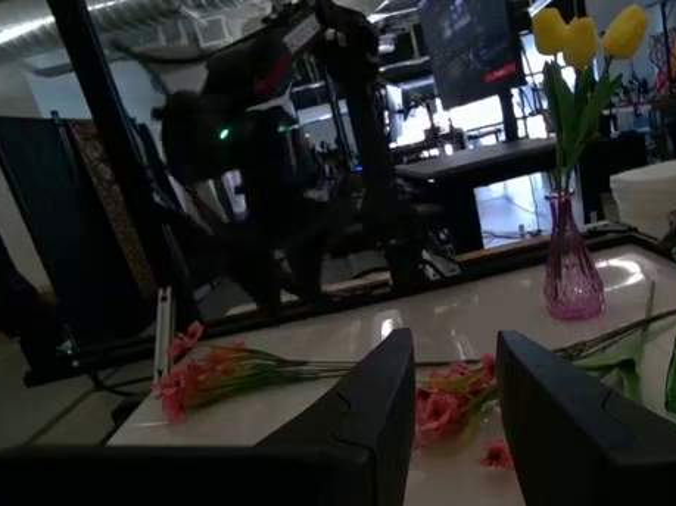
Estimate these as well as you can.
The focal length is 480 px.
Question: From the camera's view, is it false that the bloom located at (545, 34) is to the right of the gripper?
Answer: No

Question: If this photo were flipped left to right, which half would the bloom appear in, right or left?
Answer: Left

